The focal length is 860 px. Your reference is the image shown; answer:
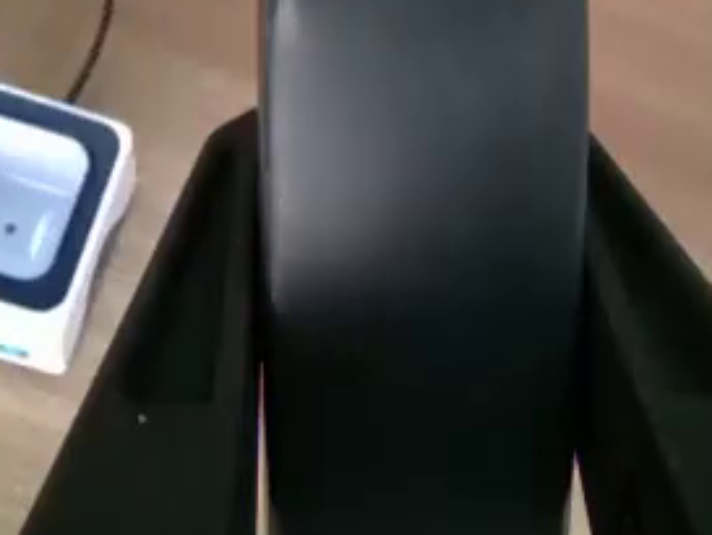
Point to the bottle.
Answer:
(429, 241)

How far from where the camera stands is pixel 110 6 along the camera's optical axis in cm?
47.3

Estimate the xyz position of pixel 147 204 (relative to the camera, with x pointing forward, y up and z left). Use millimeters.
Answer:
(458, 34, 113)

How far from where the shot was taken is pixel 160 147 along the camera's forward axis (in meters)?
0.468

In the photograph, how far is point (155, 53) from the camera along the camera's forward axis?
483 millimetres

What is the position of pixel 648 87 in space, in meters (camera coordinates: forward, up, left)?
(0.561, 0.120, -0.193)

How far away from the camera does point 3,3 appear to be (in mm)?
469

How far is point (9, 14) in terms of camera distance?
46.8 cm

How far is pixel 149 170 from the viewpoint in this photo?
464 mm

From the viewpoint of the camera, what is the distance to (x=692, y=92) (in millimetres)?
570

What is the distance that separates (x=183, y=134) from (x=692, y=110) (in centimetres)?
33.4

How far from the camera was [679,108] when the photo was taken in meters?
0.562
